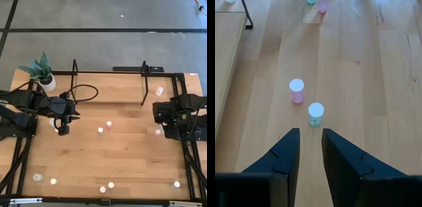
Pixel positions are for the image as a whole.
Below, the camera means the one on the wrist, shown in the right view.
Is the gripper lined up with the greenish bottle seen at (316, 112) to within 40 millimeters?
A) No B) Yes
A
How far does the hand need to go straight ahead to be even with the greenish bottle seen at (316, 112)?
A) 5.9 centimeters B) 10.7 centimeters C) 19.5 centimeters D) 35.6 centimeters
C
